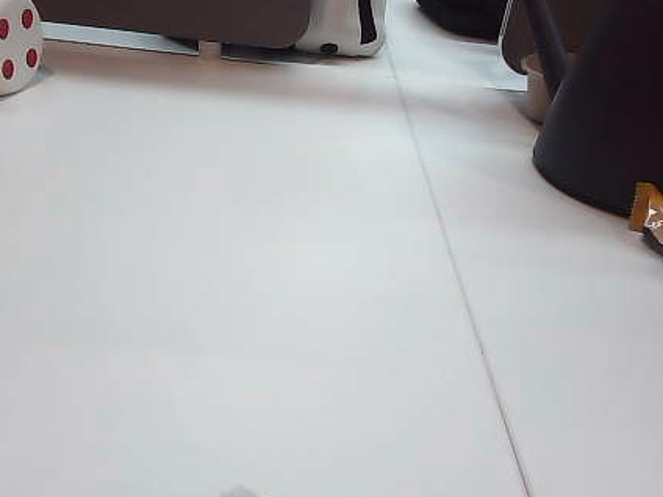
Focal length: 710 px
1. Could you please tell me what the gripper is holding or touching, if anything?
The gripper doesn't appear to be holding or touching anything in view.
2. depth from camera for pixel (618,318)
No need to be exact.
42 cm
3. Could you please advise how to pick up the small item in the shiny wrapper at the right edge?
Grip it gently by its sides so that the wrapper doesn't tear and the contents aren't crushed.
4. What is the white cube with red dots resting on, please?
On the white tabletop.
